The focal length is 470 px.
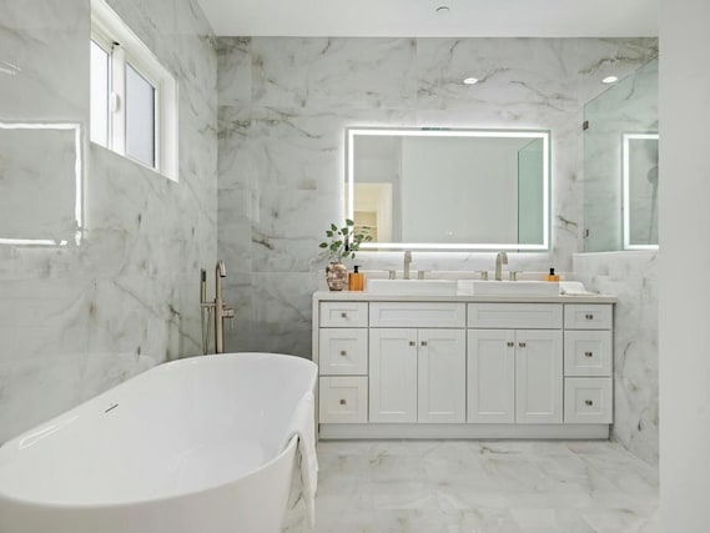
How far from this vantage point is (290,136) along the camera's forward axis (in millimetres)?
3339

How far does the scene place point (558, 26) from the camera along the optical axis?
10.6 feet

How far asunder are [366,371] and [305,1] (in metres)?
2.29

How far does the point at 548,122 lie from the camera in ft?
11.2

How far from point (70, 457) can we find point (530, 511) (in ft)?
5.98

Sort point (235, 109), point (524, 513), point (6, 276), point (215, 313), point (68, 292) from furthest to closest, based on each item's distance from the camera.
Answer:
point (235, 109), point (215, 313), point (524, 513), point (68, 292), point (6, 276)

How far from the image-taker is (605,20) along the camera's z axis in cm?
317

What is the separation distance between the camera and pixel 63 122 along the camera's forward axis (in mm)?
1472

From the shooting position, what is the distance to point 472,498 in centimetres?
217

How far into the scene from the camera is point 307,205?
3.35 m

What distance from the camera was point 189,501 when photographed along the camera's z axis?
94 centimetres

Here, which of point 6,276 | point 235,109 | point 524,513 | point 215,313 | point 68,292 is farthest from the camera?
point 235,109

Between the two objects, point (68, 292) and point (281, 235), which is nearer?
point (68, 292)

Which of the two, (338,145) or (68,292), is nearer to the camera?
(68,292)

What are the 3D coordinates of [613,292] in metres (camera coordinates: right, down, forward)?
(1.58, 0.16, 2.94)

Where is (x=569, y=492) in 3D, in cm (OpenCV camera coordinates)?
(101, 106, 225)

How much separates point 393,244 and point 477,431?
52.9 inches

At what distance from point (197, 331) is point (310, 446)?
167cm

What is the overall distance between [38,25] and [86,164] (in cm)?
44

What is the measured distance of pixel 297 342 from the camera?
335 cm

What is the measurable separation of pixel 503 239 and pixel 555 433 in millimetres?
1327

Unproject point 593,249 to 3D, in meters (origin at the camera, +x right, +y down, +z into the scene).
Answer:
(1.60, -0.12, 3.23)

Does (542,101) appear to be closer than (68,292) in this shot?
No
